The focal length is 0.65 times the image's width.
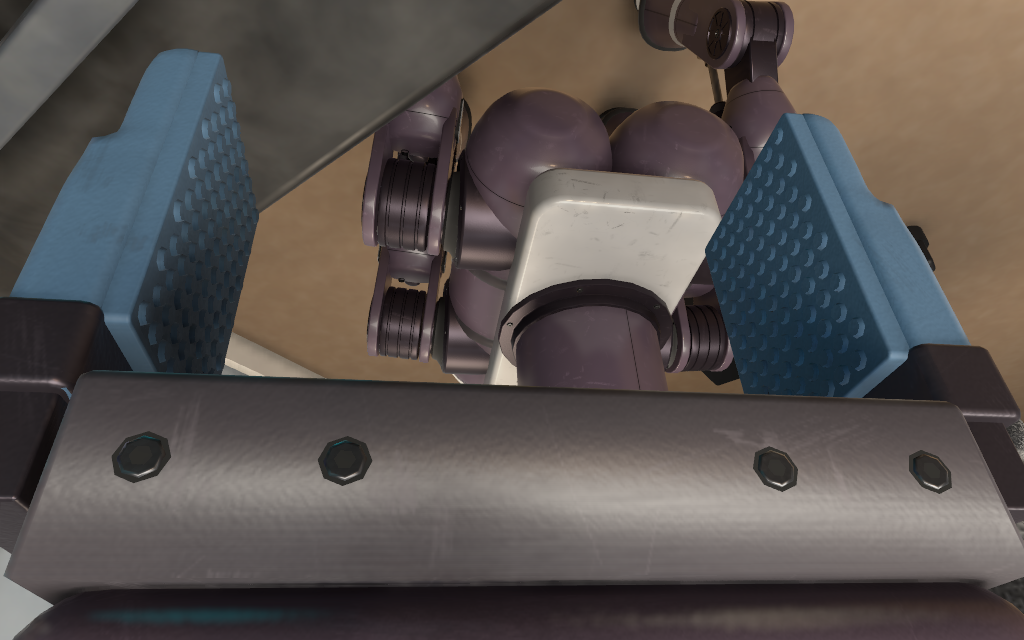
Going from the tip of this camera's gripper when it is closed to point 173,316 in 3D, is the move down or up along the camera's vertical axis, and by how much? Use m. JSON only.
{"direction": "down", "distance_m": 0.029}

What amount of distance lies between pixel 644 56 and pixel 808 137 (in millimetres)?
1124

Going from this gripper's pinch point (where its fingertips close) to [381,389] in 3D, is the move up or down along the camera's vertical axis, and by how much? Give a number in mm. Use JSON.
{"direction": "down", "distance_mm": 36}

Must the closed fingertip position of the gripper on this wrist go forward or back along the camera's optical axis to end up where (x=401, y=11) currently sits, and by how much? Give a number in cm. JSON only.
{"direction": "forward", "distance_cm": 15.0}

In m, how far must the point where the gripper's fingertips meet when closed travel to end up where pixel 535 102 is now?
0.560

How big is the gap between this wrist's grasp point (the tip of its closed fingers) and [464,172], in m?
0.569

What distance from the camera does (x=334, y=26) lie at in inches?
11.12

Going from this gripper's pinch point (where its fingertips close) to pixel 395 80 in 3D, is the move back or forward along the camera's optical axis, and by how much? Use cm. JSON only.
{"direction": "forward", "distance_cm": 17.7}

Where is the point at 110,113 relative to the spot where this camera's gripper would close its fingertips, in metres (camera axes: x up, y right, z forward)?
(0.067, -0.186, 0.185)

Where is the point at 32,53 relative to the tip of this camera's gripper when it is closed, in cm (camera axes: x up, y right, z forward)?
(7.3, -18.2, 12.8)

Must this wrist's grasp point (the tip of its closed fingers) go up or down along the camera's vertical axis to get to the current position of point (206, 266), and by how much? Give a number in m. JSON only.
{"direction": "down", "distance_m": 0.021}

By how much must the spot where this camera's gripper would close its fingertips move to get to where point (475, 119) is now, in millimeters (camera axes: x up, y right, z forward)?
(340, -66, 1109)

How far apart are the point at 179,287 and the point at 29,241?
0.369 meters

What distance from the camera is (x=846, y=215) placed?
105 millimetres

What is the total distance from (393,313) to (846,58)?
90.9 centimetres

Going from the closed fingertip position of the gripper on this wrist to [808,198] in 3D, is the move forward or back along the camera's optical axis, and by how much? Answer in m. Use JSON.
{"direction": "back", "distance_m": 0.018}

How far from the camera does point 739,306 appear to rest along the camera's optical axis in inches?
5.21

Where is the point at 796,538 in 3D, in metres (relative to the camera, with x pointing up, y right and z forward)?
(-0.021, 0.028, 0.065)

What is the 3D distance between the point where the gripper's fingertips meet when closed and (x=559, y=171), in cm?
50.5

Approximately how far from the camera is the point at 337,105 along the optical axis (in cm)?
31.4
